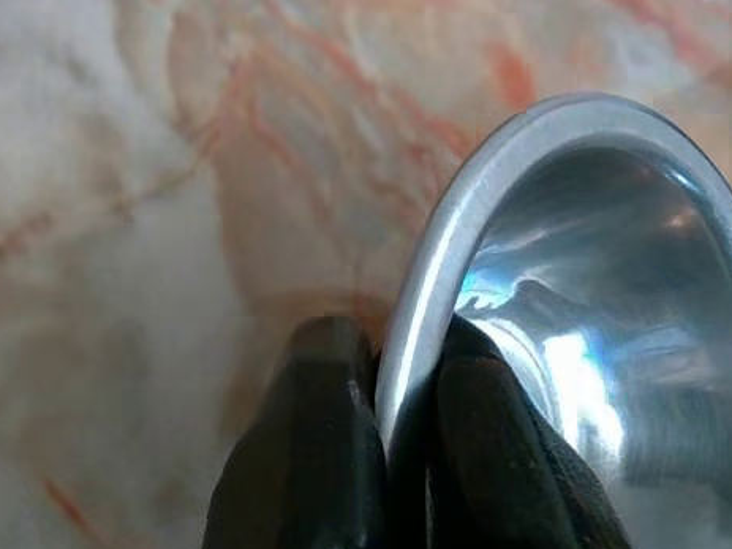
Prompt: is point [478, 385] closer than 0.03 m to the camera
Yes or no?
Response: No

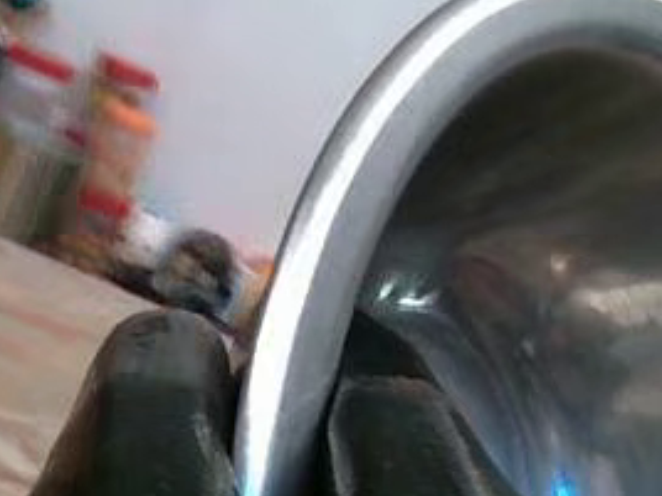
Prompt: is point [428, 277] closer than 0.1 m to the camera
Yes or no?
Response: No

